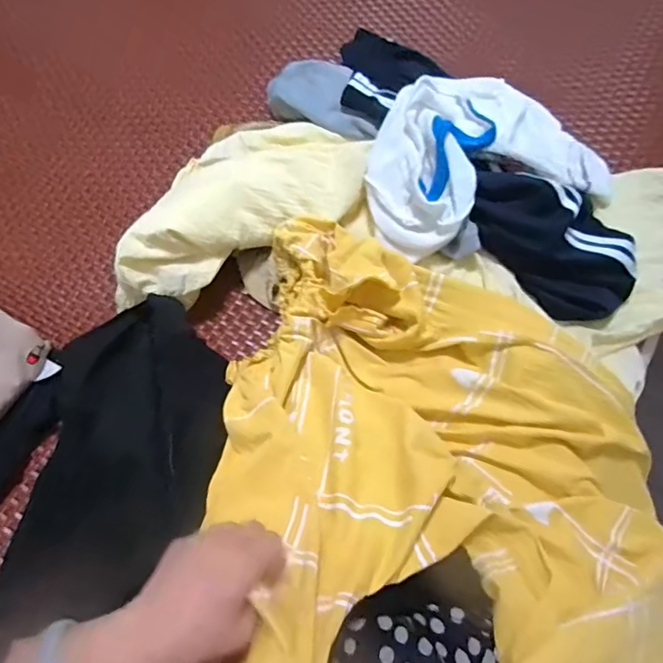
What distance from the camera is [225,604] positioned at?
34.3 centimetres

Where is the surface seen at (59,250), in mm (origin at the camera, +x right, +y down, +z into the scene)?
(-382, -113, 671)

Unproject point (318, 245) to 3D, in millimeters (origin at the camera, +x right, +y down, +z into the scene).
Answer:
(-17, -107, 598)

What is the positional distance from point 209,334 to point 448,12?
0.726 meters

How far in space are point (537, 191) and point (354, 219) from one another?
0.725 feet

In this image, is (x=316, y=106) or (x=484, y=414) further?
(x=316, y=106)

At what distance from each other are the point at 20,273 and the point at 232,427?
0.405 metres

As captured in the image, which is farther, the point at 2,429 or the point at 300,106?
the point at 300,106

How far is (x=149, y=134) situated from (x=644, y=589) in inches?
33.66

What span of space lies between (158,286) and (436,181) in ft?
1.136

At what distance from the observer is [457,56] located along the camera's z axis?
80.8 cm

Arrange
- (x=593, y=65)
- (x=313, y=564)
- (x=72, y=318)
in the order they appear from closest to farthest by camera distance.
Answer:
(x=313, y=564), (x=72, y=318), (x=593, y=65)

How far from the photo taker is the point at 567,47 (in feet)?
2.637

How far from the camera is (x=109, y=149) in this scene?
743mm

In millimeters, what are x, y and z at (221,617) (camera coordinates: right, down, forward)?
(-78, 204, 340)

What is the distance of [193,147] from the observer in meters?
0.744

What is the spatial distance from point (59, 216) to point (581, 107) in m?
0.794

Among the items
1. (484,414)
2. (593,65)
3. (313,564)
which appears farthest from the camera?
(593,65)

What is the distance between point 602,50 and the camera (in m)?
0.791

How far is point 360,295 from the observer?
55.7 centimetres

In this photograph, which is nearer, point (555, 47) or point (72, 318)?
point (72, 318)

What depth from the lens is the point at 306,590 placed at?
36.9cm

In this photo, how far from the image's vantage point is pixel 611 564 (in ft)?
1.486
